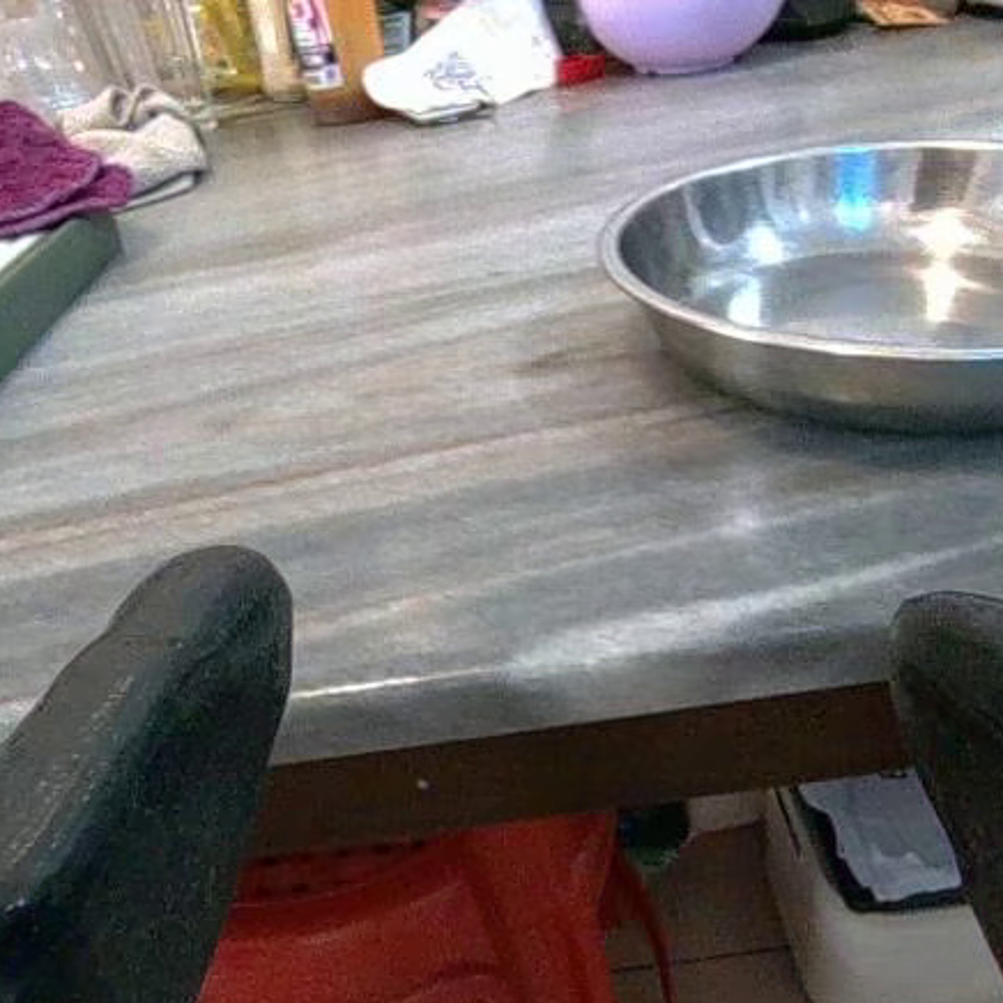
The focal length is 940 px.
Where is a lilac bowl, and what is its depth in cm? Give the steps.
Pixel: (661, 35)
Endpoints: (596, 36), (758, 36)
Size in pixels = 758 − 596 = 162 px
True size ≈ 9.9 cm
Depth = focal length × true size ÷ size in pixels = 940 × 9.9 ÷ 162 = 57.4 cm
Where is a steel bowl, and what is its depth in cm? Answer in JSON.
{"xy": [896, 286], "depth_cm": 26.1}
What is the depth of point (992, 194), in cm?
26.3
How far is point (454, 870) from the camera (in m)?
0.440
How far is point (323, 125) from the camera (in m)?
0.579
